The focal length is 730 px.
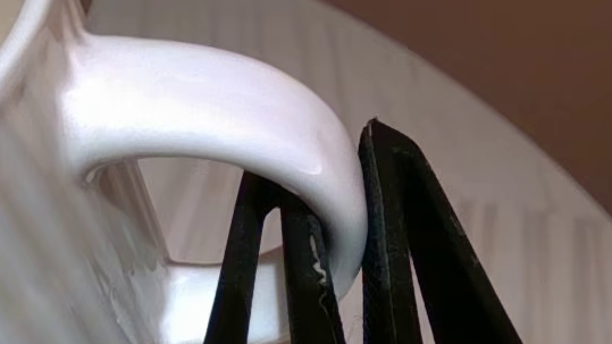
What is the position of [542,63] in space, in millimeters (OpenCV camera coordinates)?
(132, -61, 414)

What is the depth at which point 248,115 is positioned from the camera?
91 mm

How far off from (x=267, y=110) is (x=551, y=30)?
1.113 feet

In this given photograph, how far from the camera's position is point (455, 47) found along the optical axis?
40.6cm

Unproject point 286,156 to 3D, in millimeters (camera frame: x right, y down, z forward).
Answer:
(-3, -2, 92)

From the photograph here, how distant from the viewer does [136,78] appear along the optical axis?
8.8cm

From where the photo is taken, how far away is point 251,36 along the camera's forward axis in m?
0.309

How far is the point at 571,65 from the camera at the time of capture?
0.415 metres

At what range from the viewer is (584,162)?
1.612 feet

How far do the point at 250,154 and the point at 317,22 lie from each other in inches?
9.49

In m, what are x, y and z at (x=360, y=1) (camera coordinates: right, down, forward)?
(0.028, -0.089, 0.381)

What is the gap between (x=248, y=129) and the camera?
0.090 metres

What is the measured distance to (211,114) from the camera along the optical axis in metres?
0.089

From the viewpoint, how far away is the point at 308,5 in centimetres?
32.8
